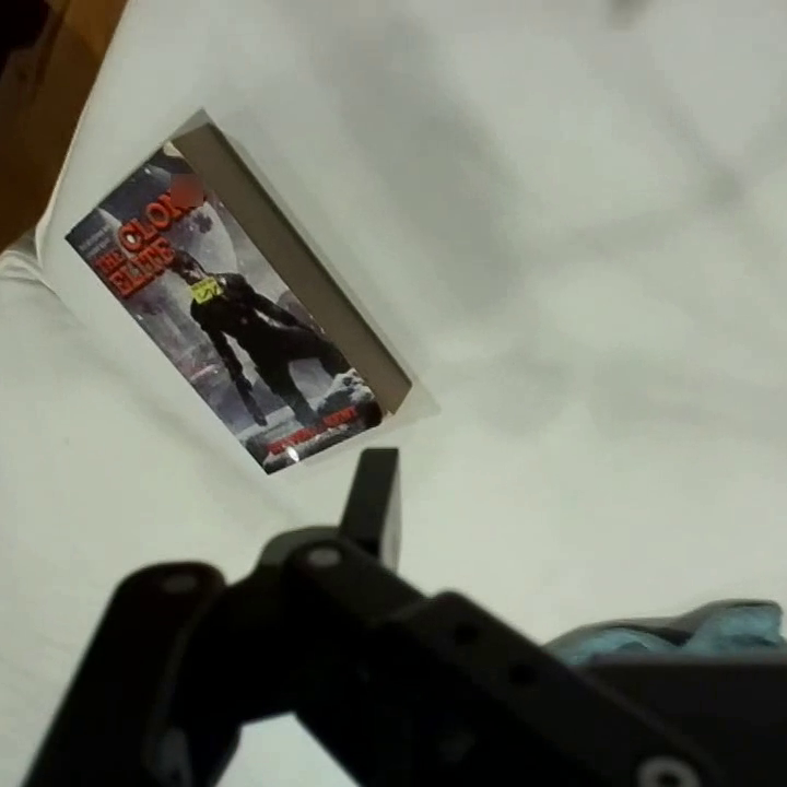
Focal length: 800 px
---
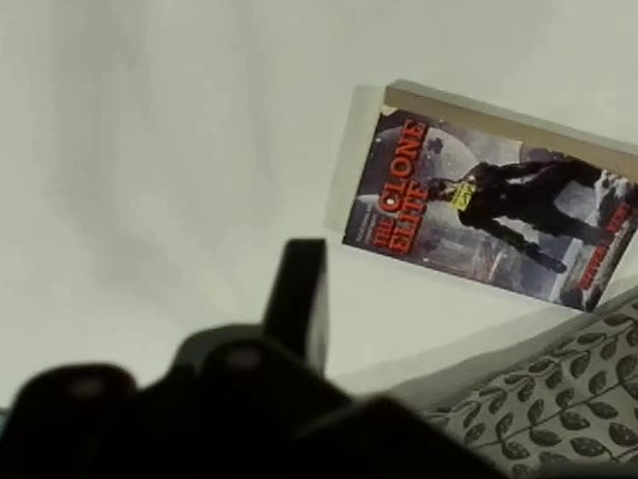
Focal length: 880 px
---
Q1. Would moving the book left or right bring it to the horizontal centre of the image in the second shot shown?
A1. Left

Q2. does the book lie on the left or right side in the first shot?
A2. Left

